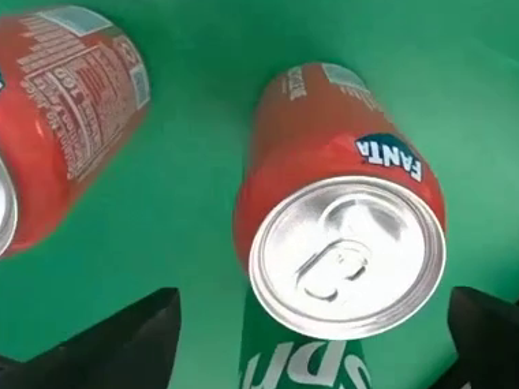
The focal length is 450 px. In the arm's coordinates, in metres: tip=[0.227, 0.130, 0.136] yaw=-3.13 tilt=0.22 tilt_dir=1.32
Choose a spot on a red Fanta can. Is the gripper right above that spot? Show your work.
Red Fanta can: at (336, 209)
Spot straight below the gripper: (324, 271)
Offset right in the image ~ 0.002 m
Offset up in the image ~ 0.019 m
Image right, in the arm's axes = (cos(yaw), sin(yaw)) = (cos(-3.13), sin(-3.13)) = (-1.000, -0.012)
Image up, in the arm's axes = (-sin(yaw), cos(yaw)) = (0.012, -1.000)
Move = offset right * image right + offset up * image up = 0.002 * (-1.000, -0.012) + 0.019 * (0.012, -1.000) = (-0.002, -0.019) m
Target = tip + move = (0.227, 0.130) + (-0.002, -0.019) = (0.225, 0.111) m
Length of the move = sqrt((-0.002)**2 + (-0.019)**2) = 0.019 m
Lined up (within 0.02 m)? 0.019 < 0.02, so yes
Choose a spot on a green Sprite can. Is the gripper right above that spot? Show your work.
Green Sprite can: at (306, 388)
Spot straight below the gripper: (324, 271)
Offset right in the image ~ -0.002 m
Offset up in the image ~ -0.078 m
Image right, in the arm's axes = (cos(yaw), sin(yaw)) = (cos(-3.13), sin(-3.13)) = (-1.000, -0.012)
Image up, in the arm's axes = (-sin(yaw), cos(yaw)) = (0.012, -1.000)
Move = offset right * image right + offset up * image up = -0.002 * (-1.000, -0.012) + (-0.078) * (0.012, -1.000) = (0.001, 0.078) m
Target = tip + move = (0.227, 0.130) + (0.001, 0.078) = (0.228, 0.208) m
Length of the move = sqrt(0.001**2 + 0.078**2) = 0.078 m
Lined up (within 0.02 m)? 0.078 >= 0.02, so no
